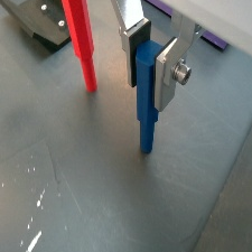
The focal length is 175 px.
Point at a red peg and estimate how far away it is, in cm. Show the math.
Position in the image: (79, 39)
Edge pixels: (70, 38), (91, 35)
Size in pixels = sqrt((91 - 70)^2 + (38 - 35)^2) = 21 px
Physical size: about 2.2 cm
Distance = focal length * physical size / size in pixels = 175 * 2.2 / 21 = 18.3 cm
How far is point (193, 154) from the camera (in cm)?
20.7
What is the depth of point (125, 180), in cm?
19.1
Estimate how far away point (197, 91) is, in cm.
24.8
